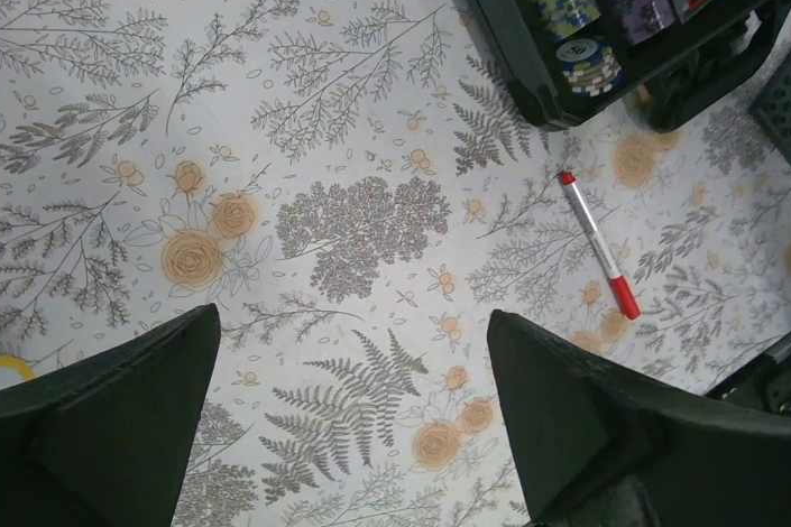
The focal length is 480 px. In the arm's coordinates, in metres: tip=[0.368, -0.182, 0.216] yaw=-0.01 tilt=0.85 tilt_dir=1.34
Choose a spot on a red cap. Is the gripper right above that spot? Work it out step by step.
Red cap: pixel (619, 285)
Spot straight below the gripper: (284, 276)
Offset right in the image ≈ 0.282 m
Offset up in the image ≈ -0.010 m
Image right, in the arm's axes = (cos(yaw), sin(yaw)) = (cos(-0.01), sin(-0.01)) = (1.000, -0.010)
Image up, in the arm's axes = (-sin(yaw), cos(yaw)) = (0.010, 1.000)
Move = offset right * image right + offset up * image up = 0.282 * (1.000, -0.010) + (-0.010) * (0.010, 1.000) = (0.282, -0.013) m
New position = tip + move = (0.368, -0.182) + (0.282, -0.013) = (0.650, -0.195) m
Length of the move = sqrt(0.282^2 + (-0.013)^2) = 0.282 m
Lined up (within 0.02 m)? 0.282 >= 0.02, so no
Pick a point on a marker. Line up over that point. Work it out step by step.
Marker: pixel (603, 252)
Spot straight below the gripper: (284, 276)
Offset right in the image ≈ 0.263 m
Offset up in the image ≈ 0.018 m
Image right, in the arm's axes = (cos(yaw), sin(yaw)) = (cos(-0.01), sin(-0.01)) = (1.000, -0.010)
Image up, in the arm's axes = (-sin(yaw), cos(yaw)) = (0.010, 1.000)
Move = offset right * image right + offset up * image up = 0.263 * (1.000, -0.010) + 0.018 * (0.010, 1.000) = (0.263, 0.015) m
New position = tip + move = (0.368, -0.182) + (0.263, 0.015) = (0.631, -0.167) m
Length of the move = sqrt(0.263^2 + 0.015^2) = 0.263 m
Lined up already (within 0.02 m)? 0.263 >= 0.02, so no
